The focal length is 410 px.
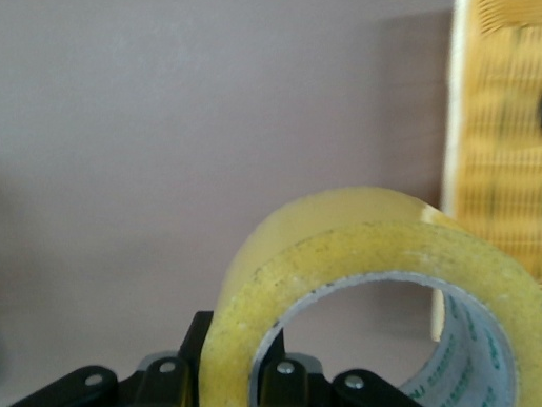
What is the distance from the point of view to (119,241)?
39.9 centimetres

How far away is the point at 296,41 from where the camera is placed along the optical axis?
1.143 feet

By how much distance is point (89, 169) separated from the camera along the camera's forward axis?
1.270 feet

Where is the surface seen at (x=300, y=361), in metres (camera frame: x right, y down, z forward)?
(0.009, 0.049, 0.128)

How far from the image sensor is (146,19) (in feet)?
1.168

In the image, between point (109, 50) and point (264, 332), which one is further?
point (109, 50)

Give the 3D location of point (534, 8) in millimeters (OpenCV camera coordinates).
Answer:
(201, -148, 305)

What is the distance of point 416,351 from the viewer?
15.45 inches

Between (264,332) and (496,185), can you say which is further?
(496,185)

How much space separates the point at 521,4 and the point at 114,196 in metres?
0.379

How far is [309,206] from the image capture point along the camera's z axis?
0.142 metres

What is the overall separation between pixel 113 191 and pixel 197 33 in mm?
167

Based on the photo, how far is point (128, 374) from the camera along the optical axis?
42.8cm

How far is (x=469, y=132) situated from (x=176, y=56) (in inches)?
10.39

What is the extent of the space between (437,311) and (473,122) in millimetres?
167

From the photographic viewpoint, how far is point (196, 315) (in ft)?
0.511

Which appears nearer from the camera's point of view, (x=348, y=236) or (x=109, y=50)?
(x=348, y=236)
